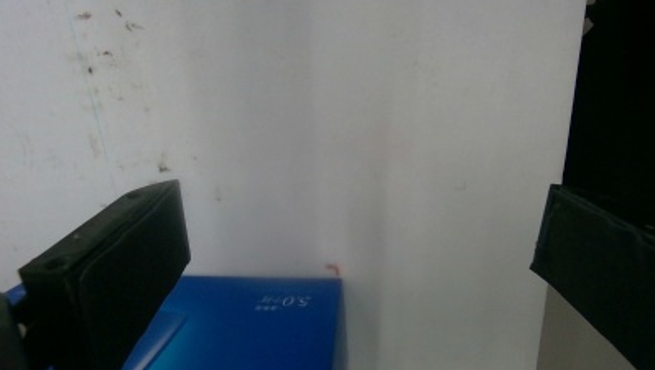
- Estimate the distance from the camera to point (476, 48). Answer in centimetres. Leave out the unit.
= 20.0
- How much further away from here is point (405, 119) than point (139, 319)? Answer in centimetres. Leave out the unit.
= 14.3
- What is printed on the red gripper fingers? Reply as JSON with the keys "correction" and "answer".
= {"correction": "The gripper fingers are black, not red.", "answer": "No printing is visible on them."}
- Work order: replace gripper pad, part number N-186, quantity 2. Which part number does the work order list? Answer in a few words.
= Part number N-186.
- Check whether the distance from the camera to point (81, 124) is below 40 cm.
= yes
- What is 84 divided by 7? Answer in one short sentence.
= 84 divided by 7 is 12.
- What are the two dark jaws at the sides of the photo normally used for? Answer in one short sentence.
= They are used to grasp and hold objects.
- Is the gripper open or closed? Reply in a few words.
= It is open.
- closer one? point (527, 183) / point (48, 245)
= point (527, 183)
